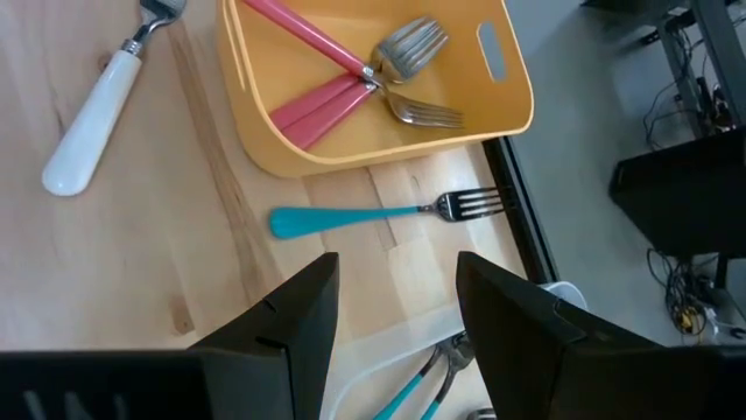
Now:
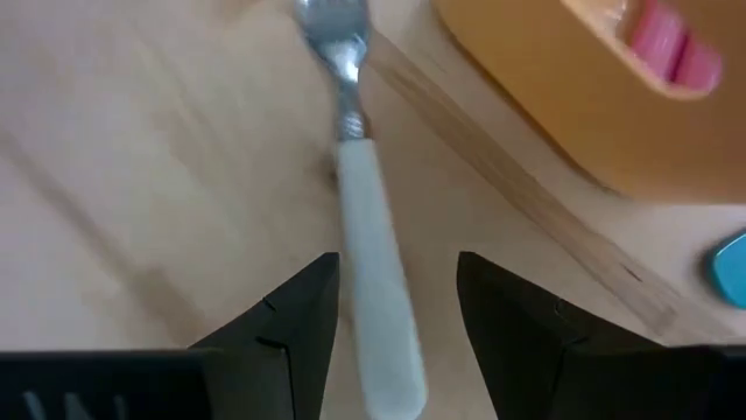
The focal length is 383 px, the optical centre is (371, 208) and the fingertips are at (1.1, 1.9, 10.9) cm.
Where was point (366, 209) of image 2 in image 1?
[112, 88]
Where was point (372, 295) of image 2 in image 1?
[88, 124]
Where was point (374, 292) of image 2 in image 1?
[90, 124]
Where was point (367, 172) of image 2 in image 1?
[126, 72]
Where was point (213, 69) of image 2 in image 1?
out of view
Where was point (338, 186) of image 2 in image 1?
[104, 70]
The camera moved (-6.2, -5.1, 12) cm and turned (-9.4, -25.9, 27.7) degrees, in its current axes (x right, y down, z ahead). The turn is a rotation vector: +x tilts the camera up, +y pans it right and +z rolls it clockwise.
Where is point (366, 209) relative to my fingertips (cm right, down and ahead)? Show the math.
Match in image 1: (112, 88)
Lens distortion: small
With the camera's turn undone = (112, 88) rotated by (9.4, 25.9, -27.7) degrees = (272, 126)
Parallax in x = 272 - 366 = -94 px
Pixels from centre = 272 - 371 = -99 px
Depth = (focal length * move right - pixels from centre * move ahead) / parallax = (383 * (-6.2) - (-99) * 12) / (-94) = (-2374.6 - (-1188)) / (-94) = -1186.6 / (-94) = 12.6 cm
Right of the camera = (x - centre x) * depth / focal length = (366 - 371) * 12.6 / 383 = -0.2 cm
Down from the camera = (y - centre y) * depth / focal length = (209 - 208) * 12.6 / 383 = 0.0 cm
From the fingertips = (right, down, depth) - fingertips = (-0.2, 0.0, 12.6) - (1.1, 1.9, 10.9) = (-1.3, -1.9, 1.7) cm
Would closing now pinch that exact spot? no
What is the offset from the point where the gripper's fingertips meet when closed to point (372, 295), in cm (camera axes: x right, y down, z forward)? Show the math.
Match in image 1: (88, 124)
Lens distortion: small
With the camera's turn undone = (88, 124) rotated by (9.4, 25.9, -27.7) degrees = (274, 162)
Parallax in y = 162 - 295 = -133 px
Pixels from centre = 162 - 208 = -46 px
Depth = (focal length * move down - pixels from centre * move ahead) / parallax = (383 * (-5.1) - (-46) * 12) / (-133) = (-1953.3 - (-552)) / (-133) = -1401.3 / (-133) = 10.5 cm
Right of the camera = (x - centre x) * depth / focal length = (372 - 371) * 10.5 / 383 = 0.0 cm
Down from the camera = (y - centre y) * depth / focal length = (295 - 208) * 10.5 / 383 = 2.4 cm
From the fingertips = (right, down, depth) - fingertips = (0.0, 2.4, 10.5) - (1.1, 1.9, 10.9) = (-1.1, 0.5, -0.4) cm
Would closing now pinch that exact spot? yes
